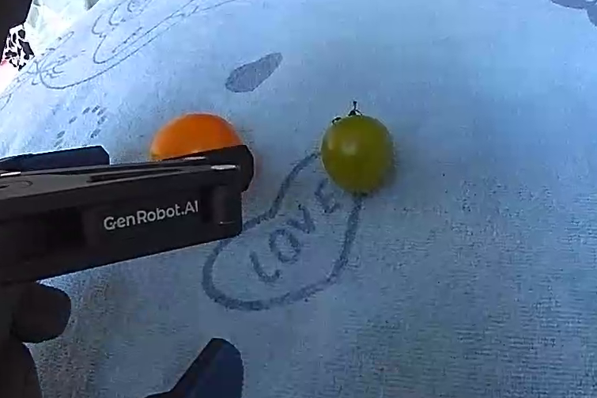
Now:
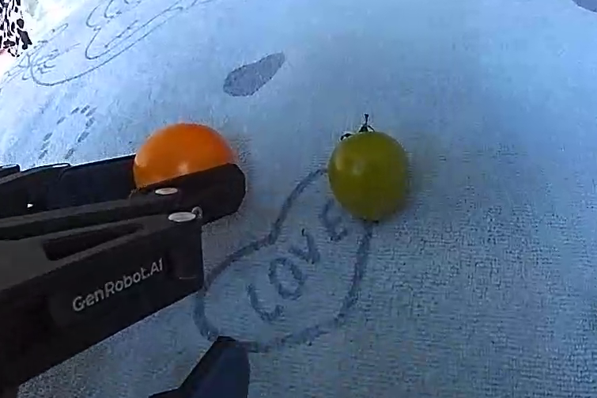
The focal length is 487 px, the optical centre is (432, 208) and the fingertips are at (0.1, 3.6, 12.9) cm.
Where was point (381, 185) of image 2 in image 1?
[369, 162]
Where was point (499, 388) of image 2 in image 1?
[472, 333]
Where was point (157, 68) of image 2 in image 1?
[163, 73]
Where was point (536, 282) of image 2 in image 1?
[506, 241]
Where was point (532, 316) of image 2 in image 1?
[501, 271]
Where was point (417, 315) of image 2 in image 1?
[399, 272]
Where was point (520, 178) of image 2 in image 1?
[494, 154]
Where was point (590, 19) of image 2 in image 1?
[563, 14]
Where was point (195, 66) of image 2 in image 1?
[198, 71]
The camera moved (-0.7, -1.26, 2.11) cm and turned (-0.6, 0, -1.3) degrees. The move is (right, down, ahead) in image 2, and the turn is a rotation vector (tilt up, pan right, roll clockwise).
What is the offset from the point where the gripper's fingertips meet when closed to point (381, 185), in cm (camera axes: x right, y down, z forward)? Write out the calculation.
Same point in image 1: (369, 162)
Lens distortion: small
With the camera's turn undone = (369, 162) rotated by (0.6, 0, 1.3) degrees = (370, 155)
Shift in y = 155 - 185 = -30 px
Pixels from centre = 155 - 208 = -53 px
Depth = (focal length * move down - pixels from centre * move ahead) / shift = (487 * (-1.26) - (-53) * 2.11) / (-30) = (-613.62 - (-111.83)) / (-30) = -501.79 / (-30) = 16.7 cm
Right of the camera = (x - centre x) * depth / focal length = (381 - 432) * 16.7 / 487 = -1.7 cm
Down from the camera = (y - centre y) * depth / focal length = (185 - 208) * 16.7 / 487 = -0.8 cm
From the fingertips = (right, down, depth) - fingertips = (-1.7, -0.8, 16.7) - (0.1, 3.6, 12.9) = (-1.8, -4.4, 3.8) cm
Between the fingers? no
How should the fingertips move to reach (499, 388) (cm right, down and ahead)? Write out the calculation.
Same point in image 1: (472, 333)
Lens distortion: too large to triangulate
Estimated depth ≈ 12.9 cm
Right of the camera ≈ 1.9 cm
Down from the camera ≈ 5.1 cm
From the fingertips = (right, down, depth) - fingertips = (1.9, 5.1, 12.9) - (0.1, 3.6, 12.9) = (1.8, 1.5, 0.0) cm
Between the fingers? maybe
